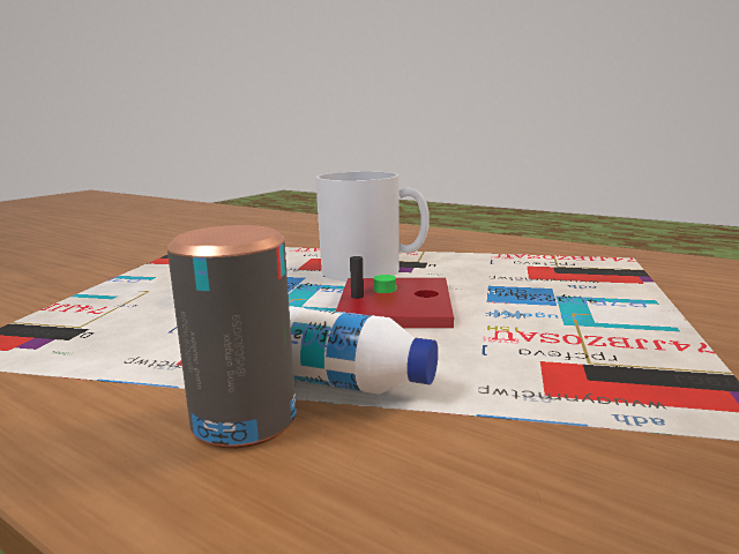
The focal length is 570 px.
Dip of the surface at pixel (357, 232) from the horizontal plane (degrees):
89 degrees
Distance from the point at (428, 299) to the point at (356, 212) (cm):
14.0 cm
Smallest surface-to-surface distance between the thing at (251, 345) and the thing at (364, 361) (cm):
0.9 cm
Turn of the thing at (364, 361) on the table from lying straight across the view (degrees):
21 degrees
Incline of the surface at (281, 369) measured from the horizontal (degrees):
90 degrees
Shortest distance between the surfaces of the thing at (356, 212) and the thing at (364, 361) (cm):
21.3 cm
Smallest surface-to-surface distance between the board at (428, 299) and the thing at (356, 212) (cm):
2.0 cm
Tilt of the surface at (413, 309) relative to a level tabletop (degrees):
0 degrees
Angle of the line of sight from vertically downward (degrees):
74 degrees
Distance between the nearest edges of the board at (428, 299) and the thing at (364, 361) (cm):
7.2 cm
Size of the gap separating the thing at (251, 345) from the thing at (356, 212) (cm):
27.3 cm
